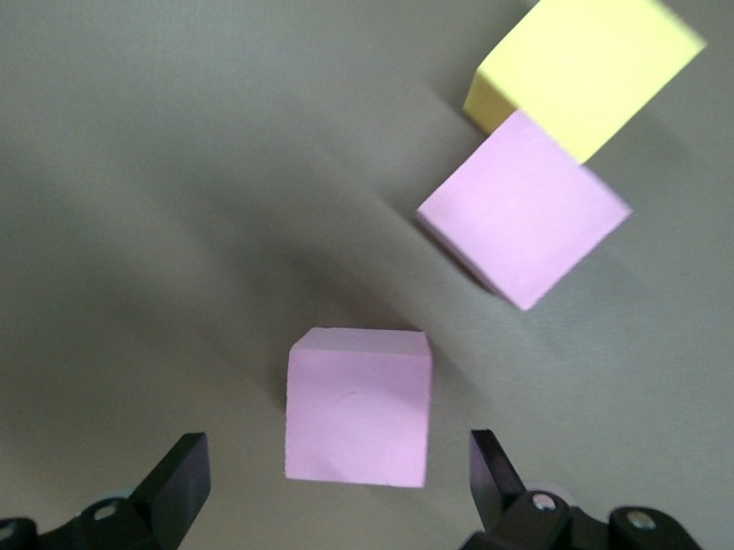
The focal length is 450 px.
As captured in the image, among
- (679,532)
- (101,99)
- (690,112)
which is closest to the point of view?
(679,532)

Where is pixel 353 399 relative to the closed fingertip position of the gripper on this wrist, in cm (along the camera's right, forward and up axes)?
(0.4, 3.1, 0.6)

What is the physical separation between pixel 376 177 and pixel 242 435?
0.17 metres

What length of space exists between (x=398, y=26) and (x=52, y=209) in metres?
0.23

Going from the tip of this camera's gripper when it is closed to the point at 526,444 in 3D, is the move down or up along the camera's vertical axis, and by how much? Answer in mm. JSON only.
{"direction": "down", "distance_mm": 34}

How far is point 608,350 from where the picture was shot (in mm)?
240

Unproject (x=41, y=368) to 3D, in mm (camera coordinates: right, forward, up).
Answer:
(-201, 270, -56)

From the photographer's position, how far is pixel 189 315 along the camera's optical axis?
25.9cm

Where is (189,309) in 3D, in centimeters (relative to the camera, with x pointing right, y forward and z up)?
(-10.5, 25.9, -1.9)

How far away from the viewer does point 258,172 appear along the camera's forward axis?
25.0cm

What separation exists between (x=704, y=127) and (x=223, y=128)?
258 mm

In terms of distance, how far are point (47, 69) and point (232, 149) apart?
121mm

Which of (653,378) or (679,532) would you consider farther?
(653,378)

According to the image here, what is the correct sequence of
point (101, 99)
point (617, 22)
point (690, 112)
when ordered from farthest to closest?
1. point (101, 99)
2. point (690, 112)
3. point (617, 22)

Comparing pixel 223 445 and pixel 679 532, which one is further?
pixel 223 445

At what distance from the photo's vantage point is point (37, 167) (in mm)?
262

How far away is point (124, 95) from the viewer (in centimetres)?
25.4

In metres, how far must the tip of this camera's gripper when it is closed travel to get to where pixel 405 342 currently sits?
0.07

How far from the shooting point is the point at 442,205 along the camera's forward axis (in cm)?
18.8

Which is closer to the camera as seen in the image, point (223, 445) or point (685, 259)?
point (685, 259)

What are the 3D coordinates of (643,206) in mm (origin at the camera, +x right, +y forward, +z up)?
(146, 234, 37)

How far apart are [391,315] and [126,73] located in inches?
8.11

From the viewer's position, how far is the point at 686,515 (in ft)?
0.79

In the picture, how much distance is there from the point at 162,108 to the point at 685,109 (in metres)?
0.28

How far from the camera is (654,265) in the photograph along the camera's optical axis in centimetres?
23.5

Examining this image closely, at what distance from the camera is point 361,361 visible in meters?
0.19

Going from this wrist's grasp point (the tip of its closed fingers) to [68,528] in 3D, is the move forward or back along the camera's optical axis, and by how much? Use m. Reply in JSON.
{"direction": "back", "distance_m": 0.063}
